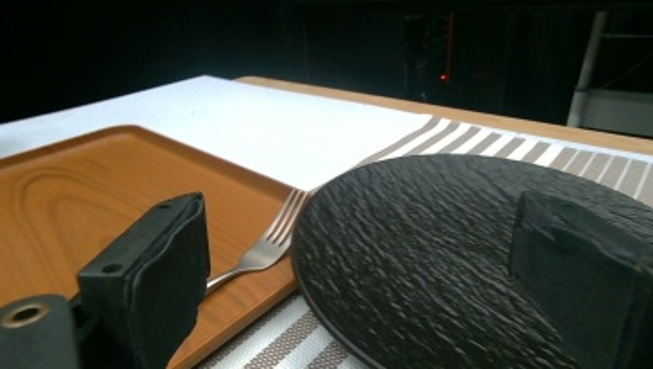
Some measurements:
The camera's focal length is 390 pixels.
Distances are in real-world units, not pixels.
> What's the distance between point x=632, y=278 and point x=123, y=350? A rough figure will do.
3 inches.
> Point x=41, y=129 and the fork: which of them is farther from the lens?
Point x=41, y=129.
